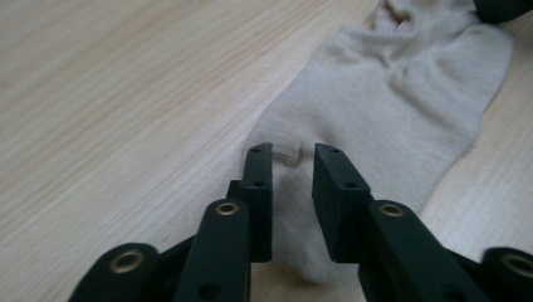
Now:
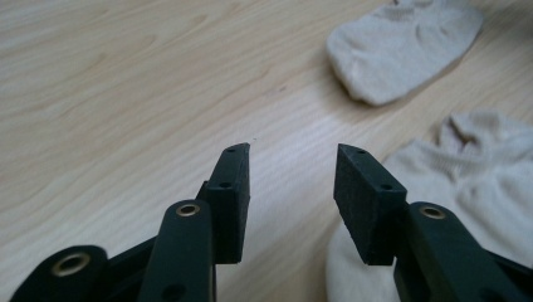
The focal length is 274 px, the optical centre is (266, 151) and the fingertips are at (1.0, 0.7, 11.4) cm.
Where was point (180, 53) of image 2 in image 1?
out of view
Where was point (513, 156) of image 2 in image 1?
[451, 31]
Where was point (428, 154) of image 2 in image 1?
[357, 39]
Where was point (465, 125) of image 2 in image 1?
[400, 3]
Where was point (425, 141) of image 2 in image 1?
[355, 26]
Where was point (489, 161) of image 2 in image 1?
[425, 39]
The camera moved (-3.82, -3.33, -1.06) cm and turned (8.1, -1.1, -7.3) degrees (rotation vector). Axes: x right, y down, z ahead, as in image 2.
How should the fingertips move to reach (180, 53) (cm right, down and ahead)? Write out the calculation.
Same point in image 1: out of view, so can't triangulate
Depth ~ 21.9 cm
Right of the camera = (x - centre x) * depth / focal length = (180 - 266) * 21.9 / 274 = -6.9 cm
Down from the camera = (y - centre y) * depth / focal length = (53 - 151) * 21.9 / 274 = -7.8 cm
Offset = (right, down, depth) - fingertips = (-6.9, -7.8, 21.9) - (1.0, 0.7, 11.4) = (-7.9, -8.5, 10.5) cm
Between the fingers? no
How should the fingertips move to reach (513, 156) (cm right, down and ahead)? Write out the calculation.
Same point in image 1: (451, 31)
Lens distortion: small
Corrected for the turn = (451, 31) rotated by (-8.1, 1.1, 7.3) degrees = (461, 97)
Shift in y = 97 - 156 = -59 px
Pixels from centre = 97 - 151 = -54 px
Depth = (focal length * move down - pixels from centre * move ahead) / shift = (274 * (-3.33) - (-54) * (-1.06)) / (-59) = (-912.42 - 57.24) / (-59) = -969.66 / (-59) = 16.4 cm
Right of the camera ~ 15.0 cm
Down from the camera ~ 0.3 cm
Offset = (right, down, depth) - fingertips = (15.0, 0.3, 16.4) - (1.0, 0.7, 11.4) = (14.0, -0.4, 5.0) cm
Between the fingers? no
